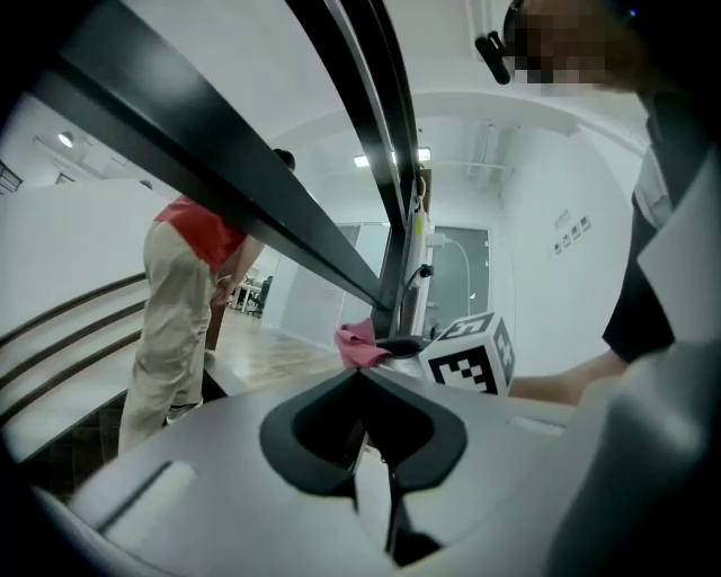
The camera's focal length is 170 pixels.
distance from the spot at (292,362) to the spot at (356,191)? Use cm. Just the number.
287.6

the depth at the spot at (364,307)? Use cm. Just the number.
237.6

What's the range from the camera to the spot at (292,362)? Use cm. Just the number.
135.4

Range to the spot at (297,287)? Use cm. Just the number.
278.2

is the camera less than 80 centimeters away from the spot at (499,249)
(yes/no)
No.

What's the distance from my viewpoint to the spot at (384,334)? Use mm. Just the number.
299

